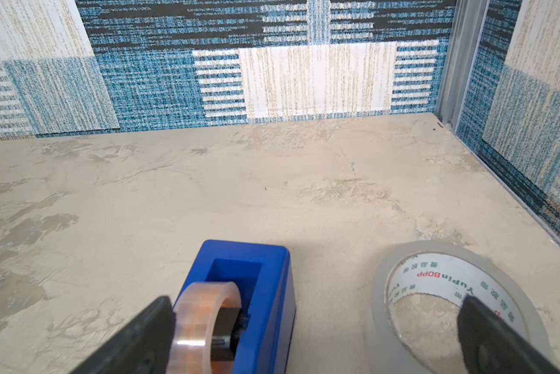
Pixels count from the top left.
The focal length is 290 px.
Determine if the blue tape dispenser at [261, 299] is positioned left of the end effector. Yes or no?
Yes

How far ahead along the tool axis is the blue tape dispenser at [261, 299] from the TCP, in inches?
Moving straight along its axis, the tool tip reaches the level of the blue tape dispenser at [261, 299] after 1.8 in.

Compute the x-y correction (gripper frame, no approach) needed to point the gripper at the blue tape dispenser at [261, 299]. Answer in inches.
The sideways and vertical offset from the gripper's axis to the blue tape dispenser at [261, 299] is 1.2 in to the left and 2.0 in down.

